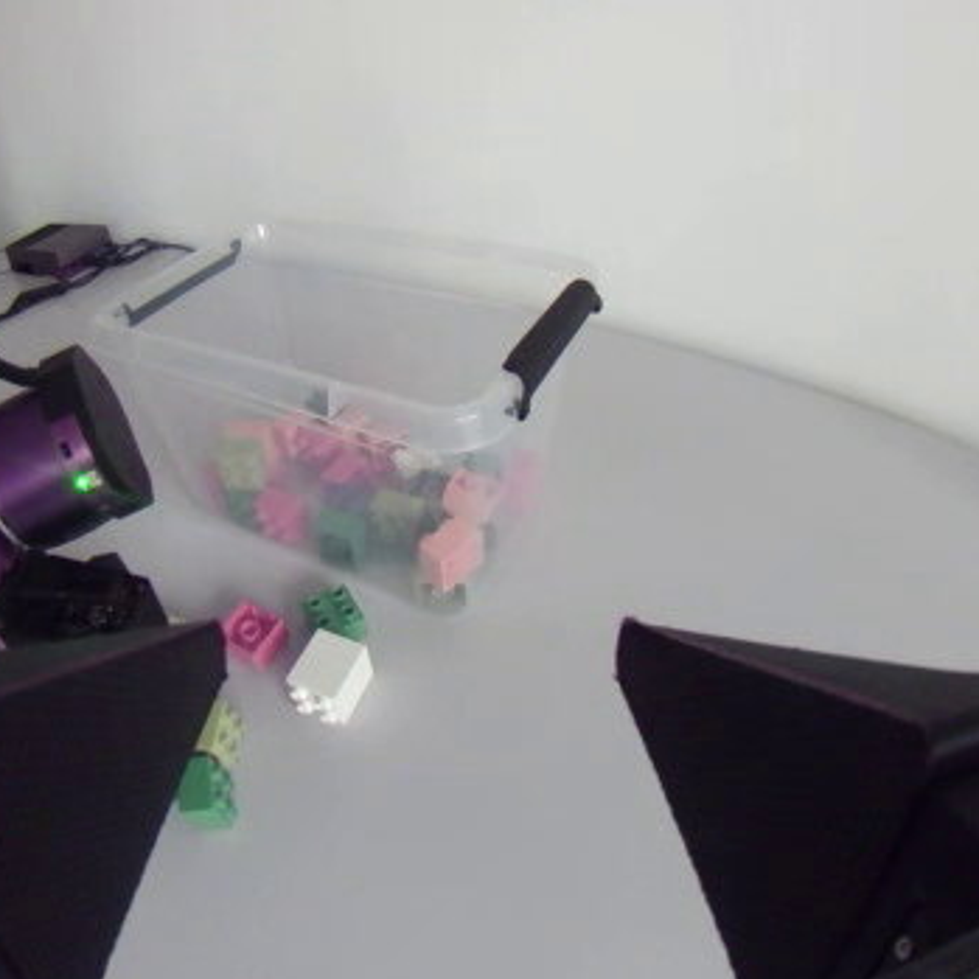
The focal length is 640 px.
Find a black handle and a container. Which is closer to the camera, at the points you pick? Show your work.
Black handle: at (531, 360), depth ≈ 28.1 cm
Container: at (332, 354), depth ≈ 50.7 cm
Comparison: 28.1 < 50.7
Answer: black handle
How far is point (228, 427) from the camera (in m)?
0.36
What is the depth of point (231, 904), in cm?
25.9
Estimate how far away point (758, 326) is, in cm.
57.6
